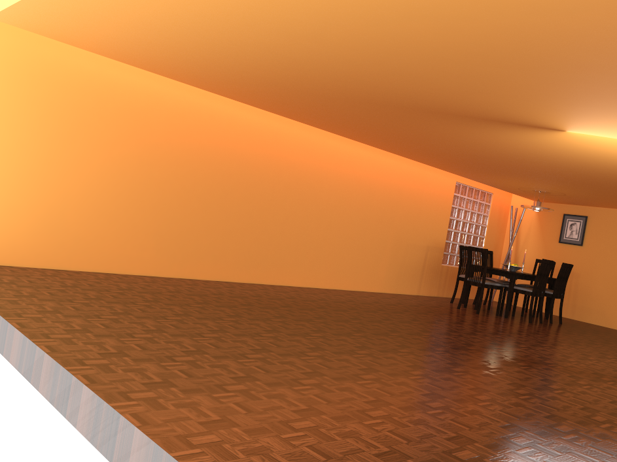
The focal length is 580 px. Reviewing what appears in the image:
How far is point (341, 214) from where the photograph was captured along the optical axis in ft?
22.8

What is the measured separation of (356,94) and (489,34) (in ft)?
5.43

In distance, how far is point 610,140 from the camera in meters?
4.25

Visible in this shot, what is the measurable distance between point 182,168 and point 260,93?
3.92ft

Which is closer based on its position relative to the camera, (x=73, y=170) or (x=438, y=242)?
(x=73, y=170)

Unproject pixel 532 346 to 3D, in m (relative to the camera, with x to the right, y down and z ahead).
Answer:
(1.97, 1.02, 5.09)

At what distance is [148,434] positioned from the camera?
1786mm

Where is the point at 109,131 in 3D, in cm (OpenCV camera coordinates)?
(-169, -85, 494)

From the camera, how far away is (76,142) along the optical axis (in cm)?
477

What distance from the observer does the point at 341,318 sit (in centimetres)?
480

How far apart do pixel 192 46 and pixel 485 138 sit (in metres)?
2.62

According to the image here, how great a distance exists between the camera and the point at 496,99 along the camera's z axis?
145 inches

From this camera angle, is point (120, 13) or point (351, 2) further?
point (120, 13)

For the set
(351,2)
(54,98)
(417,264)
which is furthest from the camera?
(417,264)

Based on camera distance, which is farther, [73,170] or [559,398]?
[73,170]

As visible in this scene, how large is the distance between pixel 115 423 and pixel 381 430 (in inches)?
37.7

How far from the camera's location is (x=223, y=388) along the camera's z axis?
2370 mm

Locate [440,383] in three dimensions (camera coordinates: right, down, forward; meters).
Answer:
(0.71, 0.82, 3.12)

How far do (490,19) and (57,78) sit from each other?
351cm

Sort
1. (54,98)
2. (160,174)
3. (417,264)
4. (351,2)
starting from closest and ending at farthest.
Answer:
1. (351,2)
2. (54,98)
3. (160,174)
4. (417,264)

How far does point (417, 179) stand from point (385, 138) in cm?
211

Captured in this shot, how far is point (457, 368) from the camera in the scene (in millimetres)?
3572

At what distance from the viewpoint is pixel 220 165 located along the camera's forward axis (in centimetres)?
573
